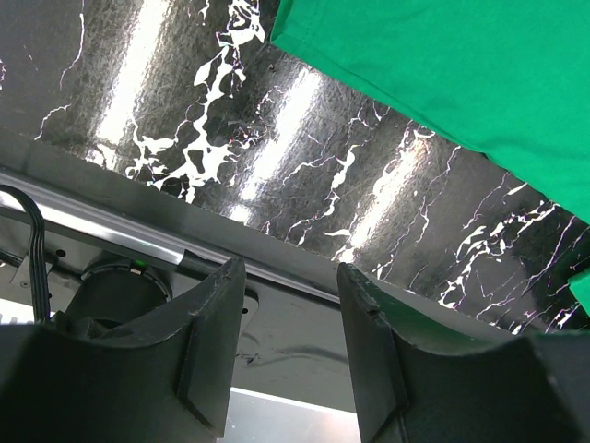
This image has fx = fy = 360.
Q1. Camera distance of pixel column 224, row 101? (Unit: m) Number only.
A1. 0.228

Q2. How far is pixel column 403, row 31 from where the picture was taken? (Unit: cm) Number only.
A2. 22.3

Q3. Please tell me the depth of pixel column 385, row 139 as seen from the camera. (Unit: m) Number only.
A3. 0.259

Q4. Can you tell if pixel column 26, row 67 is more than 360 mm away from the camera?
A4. No

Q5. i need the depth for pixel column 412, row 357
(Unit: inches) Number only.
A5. 2.4

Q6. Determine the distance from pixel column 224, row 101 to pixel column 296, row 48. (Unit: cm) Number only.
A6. 5.5

